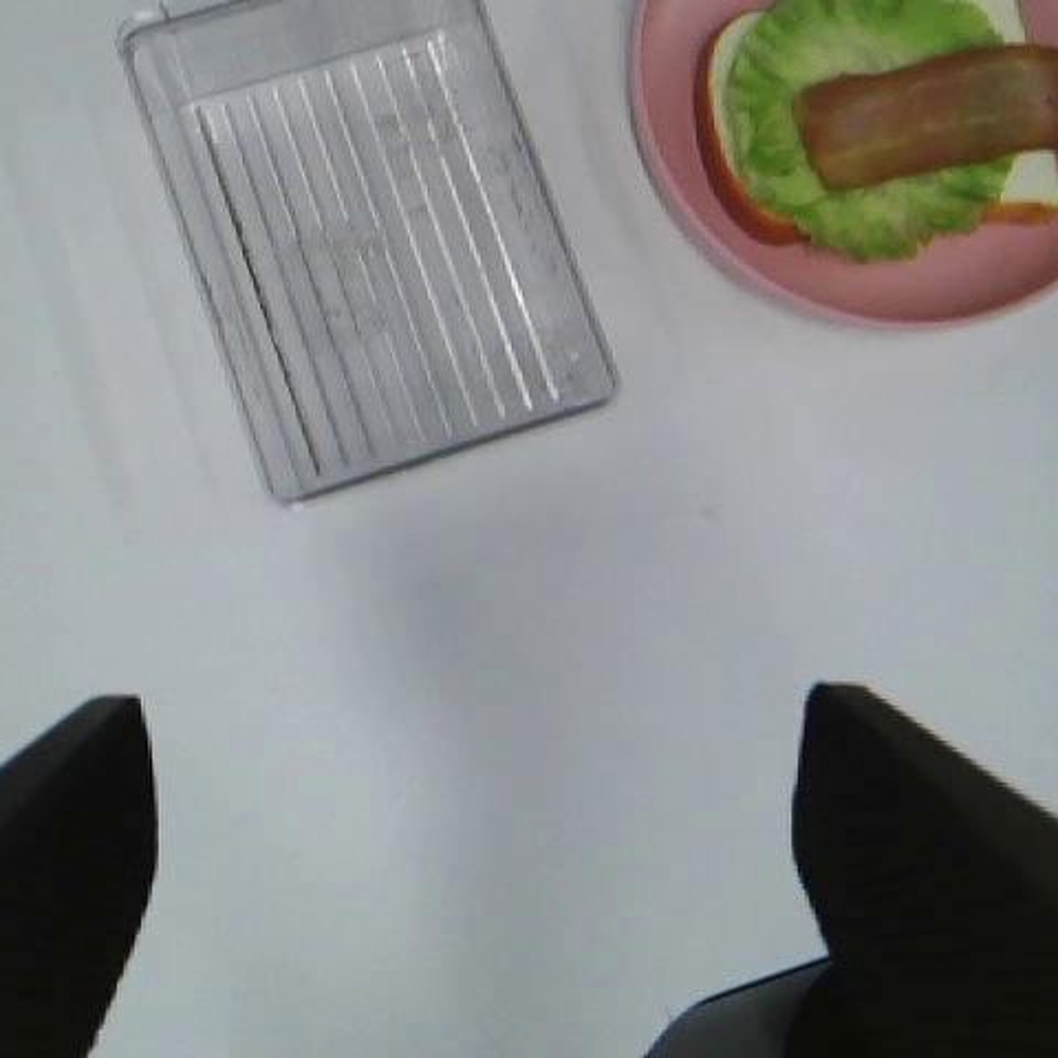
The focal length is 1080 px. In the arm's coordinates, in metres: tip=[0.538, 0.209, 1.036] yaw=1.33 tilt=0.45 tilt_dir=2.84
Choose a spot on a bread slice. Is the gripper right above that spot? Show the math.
Bread slice: pixel (1032, 197)
Going straight down, the gripper lands at: (432, 631)
Offset right in the image ≈ 0.229 m
Offset up in the image ≈ 0.171 m
Image right, in the arm's axes = (cos(yaw), sin(yaw)) = (cos(1.33), sin(1.33)) = (0.238, 0.971)
Image up, in the arm's axes = (-sin(yaw), cos(yaw)) = (-0.971, 0.238)
Move = offset right × image right + offset up × image up = 0.229 × (0.238, 0.971) + 0.171 × (-0.971, 0.238) = (-0.112, 0.263) m
Target = tip + move = (0.538, 0.209) + (-0.112, 0.263) = (0.426, 0.472) m
Length of the move = √((-0.112)² + 0.263²) = 0.286 m
Lined up (within 0.02 m)? 0.286 ≥ 0.02, so no
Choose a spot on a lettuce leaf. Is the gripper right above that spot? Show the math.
Lettuce leaf: pixel (807, 42)
Going straight down, the gripper lands at: (432, 631)
Offset right in the image ≈ 0.142 m
Offset up in the image ≈ 0.232 m
Image right, in the arm's axes = (cos(yaw), sin(yaw)) = (cos(1.33), sin(1.33)) = (0.238, 0.971)
Image up, in the arm's axes = (-sin(yaw), cos(yaw)) = (-0.971, 0.238)
Move = offset right × image right + offset up × image up = 0.142 × (0.238, 0.971) + 0.232 × (-0.971, 0.238) = (-0.191, 0.193) m
Target = tip + move = (0.538, 0.209) + (-0.191, 0.193) = (0.347, 0.402) m
Length of the move = √((-0.191)² + 0.193²) = 0.272 m
Lined up (within 0.02 m)? 0.272 ≥ 0.02, so no
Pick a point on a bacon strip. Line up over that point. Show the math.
Bacon strip: pixel (977, 104)
Going straight down, the gripper lands at: (432, 631)
Offset right in the image ≈ 0.203 m
Offset up in the image ≈ 0.203 m
Image right, in the arm's axes = (cos(yaw), sin(yaw)) = (cos(1.33), sin(1.33)) = (0.238, 0.971)
Image up, in the arm's axes = (-sin(yaw), cos(yaw)) = (-0.971, 0.238)
Move = offset right × image right + offset up × image up = 0.203 × (0.238, 0.971) + 0.203 × (-0.971, 0.238) = (-0.149, 0.245) m
Target = tip + move = (0.538, 0.209) + (-0.149, 0.245) = (0.389, 0.454) m
Length of the move = √((-0.149)² + 0.245²) = 0.287 m
Lined up already (within 0.02 m)? 0.287 ≥ 0.02, so no
